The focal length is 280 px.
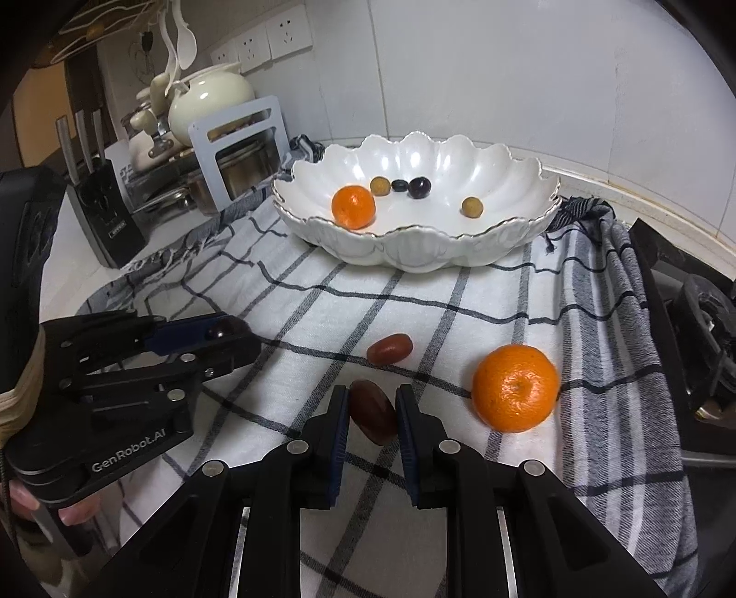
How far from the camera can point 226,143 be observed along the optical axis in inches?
12.40

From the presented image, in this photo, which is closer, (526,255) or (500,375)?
(500,375)

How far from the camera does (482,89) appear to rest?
266 mm

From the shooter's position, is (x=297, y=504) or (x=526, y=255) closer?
(x=297, y=504)

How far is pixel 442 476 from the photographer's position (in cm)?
7.0

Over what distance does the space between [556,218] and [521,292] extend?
0.444 feet

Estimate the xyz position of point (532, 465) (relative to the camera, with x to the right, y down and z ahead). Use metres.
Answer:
(0.046, 0.042, 0.063)

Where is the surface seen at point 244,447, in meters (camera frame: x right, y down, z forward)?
(-0.079, 0.080, 0.148)

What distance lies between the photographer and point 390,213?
11.85 inches

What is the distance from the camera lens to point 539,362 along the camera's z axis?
121mm

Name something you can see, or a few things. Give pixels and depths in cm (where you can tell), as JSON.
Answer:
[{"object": "knife block", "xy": [99, 202]}, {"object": "oblong reddish-brown fruit", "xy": [374, 411], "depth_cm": 11.1}, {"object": "cream teapot", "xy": [209, 101], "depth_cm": 28.6}]

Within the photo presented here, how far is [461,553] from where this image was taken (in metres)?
0.040

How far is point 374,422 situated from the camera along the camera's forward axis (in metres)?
0.109

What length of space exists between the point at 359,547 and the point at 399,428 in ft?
0.239

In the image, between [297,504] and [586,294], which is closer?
[297,504]

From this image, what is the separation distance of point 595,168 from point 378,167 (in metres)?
0.312

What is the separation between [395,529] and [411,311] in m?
0.146

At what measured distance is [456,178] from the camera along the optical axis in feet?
1.072
